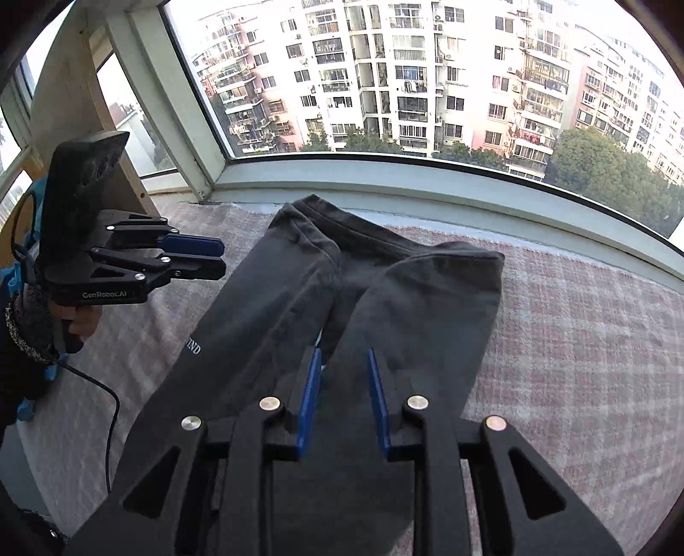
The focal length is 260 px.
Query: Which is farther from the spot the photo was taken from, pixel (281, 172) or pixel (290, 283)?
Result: Pixel (281, 172), I'd say.
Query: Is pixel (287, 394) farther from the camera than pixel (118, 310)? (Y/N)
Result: N
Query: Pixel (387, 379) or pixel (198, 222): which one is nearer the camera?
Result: Pixel (387, 379) is closer.
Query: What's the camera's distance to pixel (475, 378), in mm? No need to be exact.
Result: It's 139 mm away.
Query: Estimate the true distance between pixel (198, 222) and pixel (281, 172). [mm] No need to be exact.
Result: Looks like 120 mm.
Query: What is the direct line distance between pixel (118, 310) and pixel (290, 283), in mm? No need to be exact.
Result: Somewhere around 256 mm.
